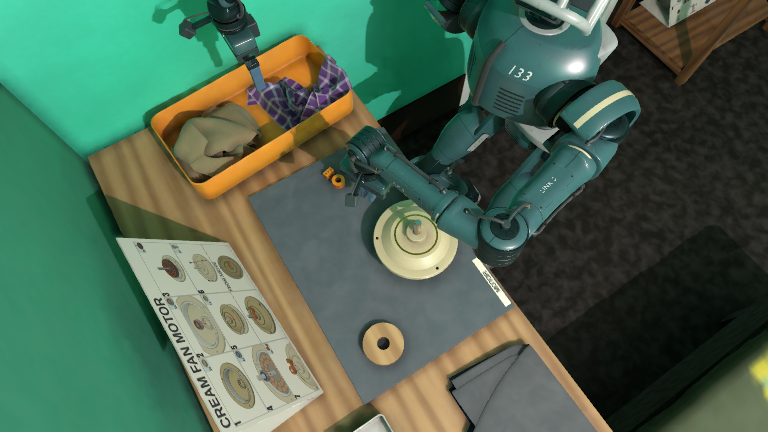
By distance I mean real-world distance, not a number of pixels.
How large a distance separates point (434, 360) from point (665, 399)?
2.506ft

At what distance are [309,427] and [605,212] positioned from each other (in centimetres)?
156.7

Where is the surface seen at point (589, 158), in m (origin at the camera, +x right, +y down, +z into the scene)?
(0.370, -0.104, 0.894)

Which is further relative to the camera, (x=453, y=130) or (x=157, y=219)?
(x=453, y=130)

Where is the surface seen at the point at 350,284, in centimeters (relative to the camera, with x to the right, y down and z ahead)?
(-7.7, 15.8, 114.8)

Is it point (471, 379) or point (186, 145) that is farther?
point (186, 145)

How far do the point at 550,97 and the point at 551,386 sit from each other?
59.1 centimetres

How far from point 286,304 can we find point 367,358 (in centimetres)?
22.4

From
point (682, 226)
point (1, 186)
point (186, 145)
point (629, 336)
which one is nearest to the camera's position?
point (1, 186)

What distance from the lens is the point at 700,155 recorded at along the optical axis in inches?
85.97

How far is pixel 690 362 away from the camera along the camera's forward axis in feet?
5.173

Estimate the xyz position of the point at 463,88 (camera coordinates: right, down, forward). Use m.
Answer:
(0.349, -0.559, 2.177)

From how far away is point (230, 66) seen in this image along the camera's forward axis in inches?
52.87

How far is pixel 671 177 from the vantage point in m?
2.140

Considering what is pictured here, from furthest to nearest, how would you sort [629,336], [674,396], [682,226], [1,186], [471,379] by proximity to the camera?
[682,226]
[629,336]
[674,396]
[471,379]
[1,186]

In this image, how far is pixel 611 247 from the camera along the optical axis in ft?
6.599

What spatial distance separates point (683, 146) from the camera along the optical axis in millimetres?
2203

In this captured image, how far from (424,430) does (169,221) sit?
77.5cm

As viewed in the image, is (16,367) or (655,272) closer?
(16,367)

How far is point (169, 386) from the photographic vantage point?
0.977m

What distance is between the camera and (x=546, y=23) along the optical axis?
94.4 centimetres

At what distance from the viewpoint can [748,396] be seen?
4.179 ft

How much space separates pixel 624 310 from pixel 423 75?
3.910 feet
